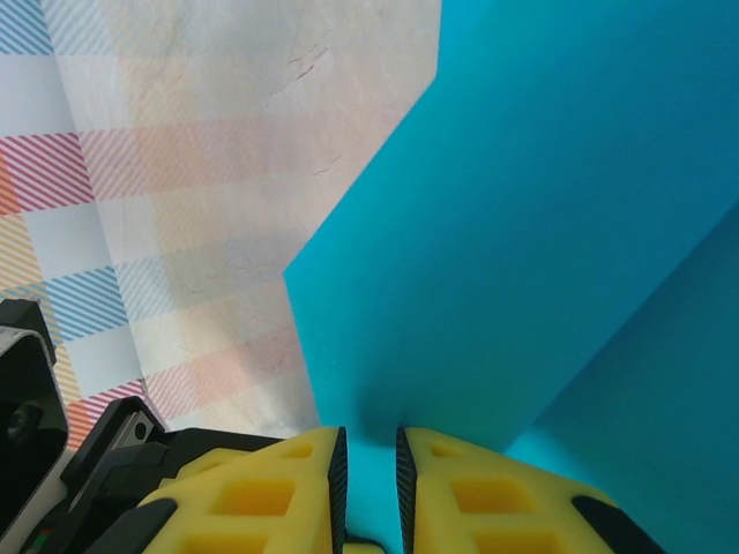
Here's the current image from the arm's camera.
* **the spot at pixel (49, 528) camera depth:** 127 millimetres
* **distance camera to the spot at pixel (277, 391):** 212 millimetres
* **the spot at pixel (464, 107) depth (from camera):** 70 millimetres
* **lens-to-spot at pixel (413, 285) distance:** 82 millimetres
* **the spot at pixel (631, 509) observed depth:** 80 millimetres
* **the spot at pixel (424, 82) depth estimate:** 94 millimetres
